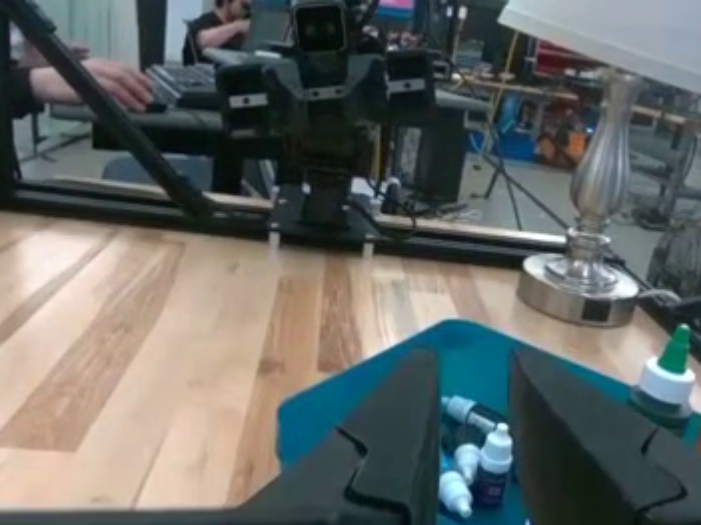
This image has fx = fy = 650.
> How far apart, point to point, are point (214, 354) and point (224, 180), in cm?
Approximately 80.3cm.
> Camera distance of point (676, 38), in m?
0.509m, roughly.
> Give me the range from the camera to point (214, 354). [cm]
It's 50.3cm away.
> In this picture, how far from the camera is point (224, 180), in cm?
Point (224, 180) sits about 126.2cm away.
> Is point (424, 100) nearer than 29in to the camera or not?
yes
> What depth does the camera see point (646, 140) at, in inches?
Close to 177.6in.
